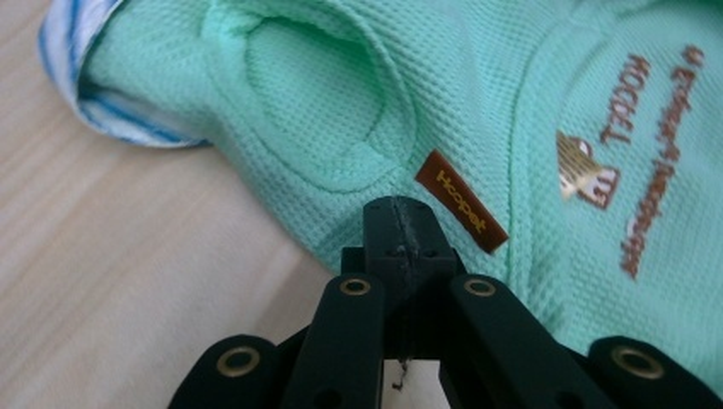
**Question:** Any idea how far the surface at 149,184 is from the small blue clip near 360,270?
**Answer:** I'd need a view that shows the small blue clip, and this one doesn't.

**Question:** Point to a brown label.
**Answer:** 461,200

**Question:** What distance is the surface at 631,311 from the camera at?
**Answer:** Its depth is about 96 millimeters.

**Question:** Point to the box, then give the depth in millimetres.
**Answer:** I'd need a view that shows the box, and this one doesn't.

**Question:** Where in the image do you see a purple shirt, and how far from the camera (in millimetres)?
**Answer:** This image doesn't seem to have a purple shirt in it.

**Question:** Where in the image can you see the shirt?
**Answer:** 324,109

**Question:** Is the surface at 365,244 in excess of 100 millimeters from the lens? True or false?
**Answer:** False

